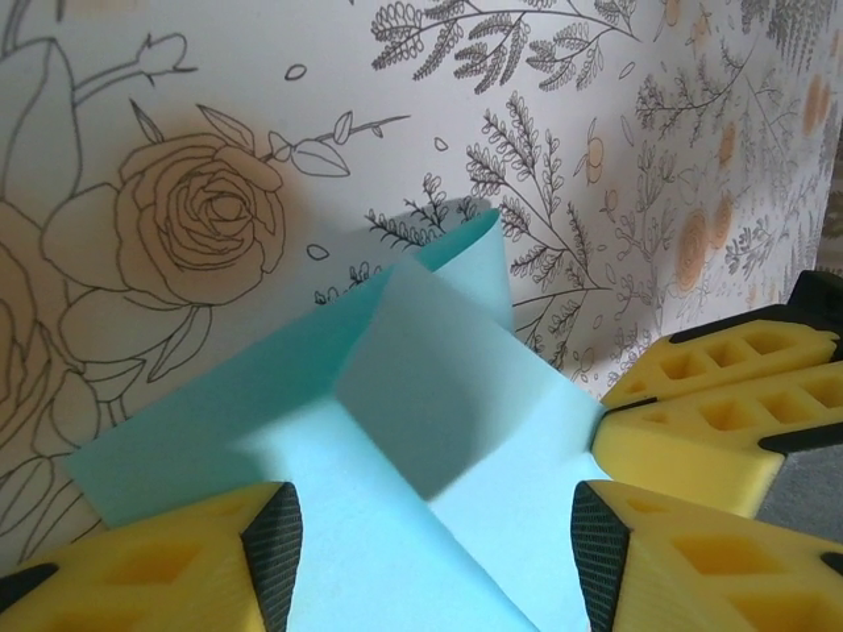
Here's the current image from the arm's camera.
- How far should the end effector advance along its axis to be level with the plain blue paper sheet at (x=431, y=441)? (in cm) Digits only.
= 1.3
